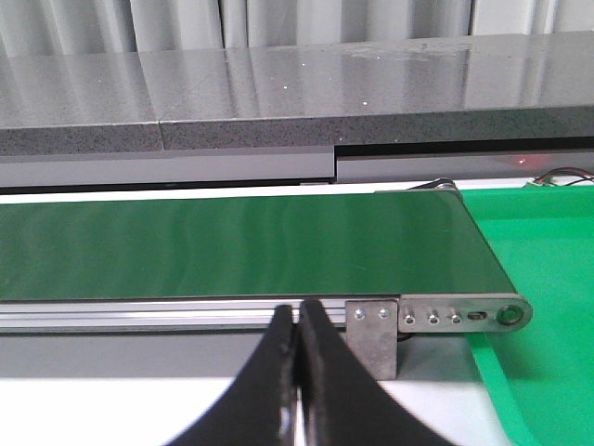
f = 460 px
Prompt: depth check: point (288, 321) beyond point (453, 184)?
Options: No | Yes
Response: No

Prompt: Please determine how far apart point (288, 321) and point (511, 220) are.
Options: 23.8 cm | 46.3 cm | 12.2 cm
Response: 46.3 cm

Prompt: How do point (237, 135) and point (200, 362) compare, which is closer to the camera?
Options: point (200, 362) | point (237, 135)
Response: point (200, 362)

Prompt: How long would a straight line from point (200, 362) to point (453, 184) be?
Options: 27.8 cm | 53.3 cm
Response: 27.8 cm

